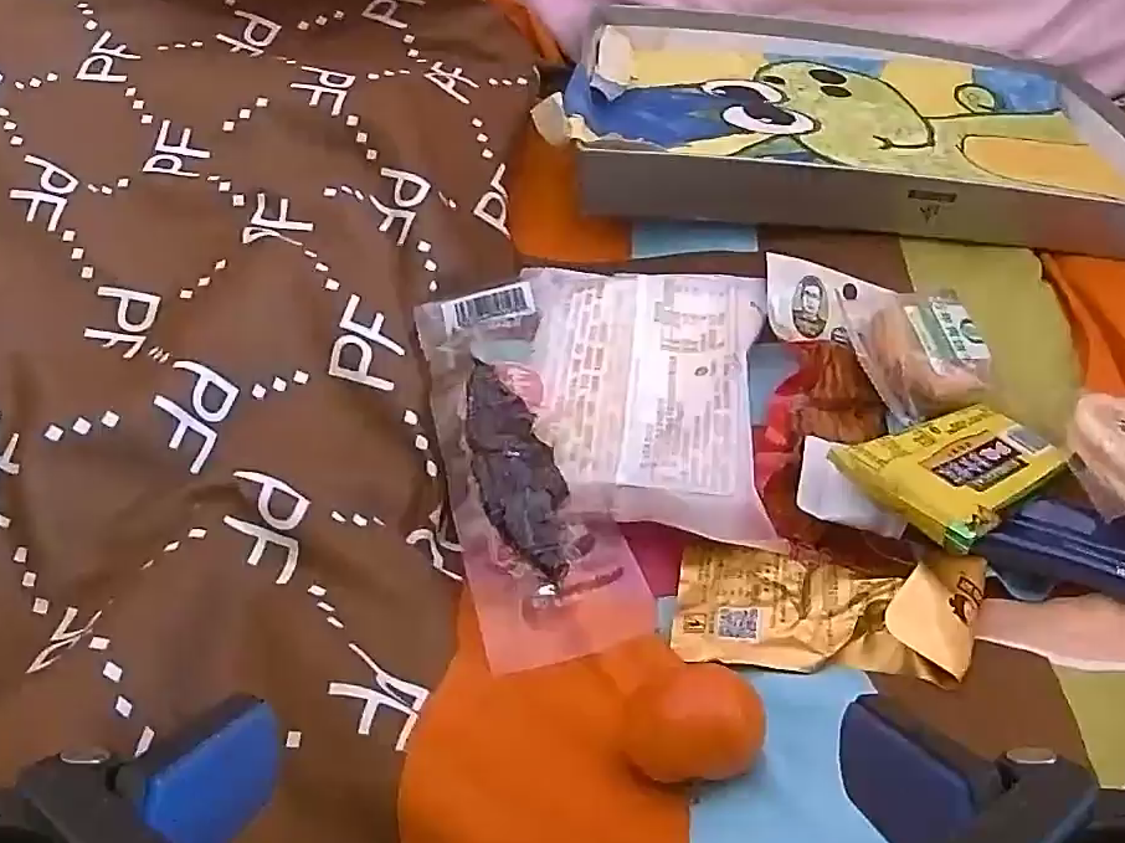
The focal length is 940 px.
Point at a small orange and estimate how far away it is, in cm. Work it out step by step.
Location: (698, 721)
Endpoints: (622, 727), (764, 718)
Span in pixels = sqrt((764 - 622)^2 + (727 - 718)^2) = 142 px
Physical span ≈ 3.6 cm
Distance from the camera = focal length * physical span / span in pixels = 940 * 3.6 / 142 = 23.8 cm
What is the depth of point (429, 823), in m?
0.199
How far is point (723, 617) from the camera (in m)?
0.285
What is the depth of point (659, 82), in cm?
55.4
